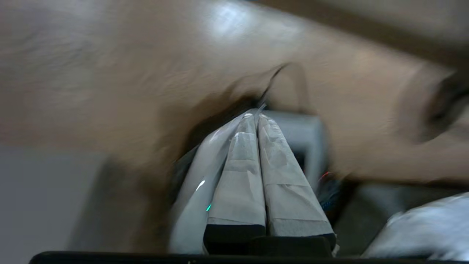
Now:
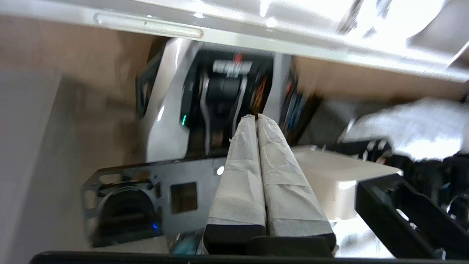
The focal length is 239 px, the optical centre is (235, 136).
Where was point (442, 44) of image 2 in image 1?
out of view
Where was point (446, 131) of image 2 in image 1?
out of view
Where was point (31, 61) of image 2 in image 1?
[81, 144]
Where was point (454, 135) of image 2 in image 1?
out of view
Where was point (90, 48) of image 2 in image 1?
[134, 134]
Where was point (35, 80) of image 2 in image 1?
[80, 162]
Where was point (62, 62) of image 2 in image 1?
[107, 145]
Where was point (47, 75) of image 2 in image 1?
[92, 157]
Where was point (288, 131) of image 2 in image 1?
hidden
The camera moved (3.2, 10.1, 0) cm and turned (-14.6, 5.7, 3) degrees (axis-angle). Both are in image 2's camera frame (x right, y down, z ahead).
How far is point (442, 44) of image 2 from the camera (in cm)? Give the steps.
In image 1: out of view, so can't triangulate
Estimated depth ~ 65.6 cm
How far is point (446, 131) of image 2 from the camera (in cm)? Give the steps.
In image 1: out of view, so can't triangulate
Estimated depth ~ 121.8 cm
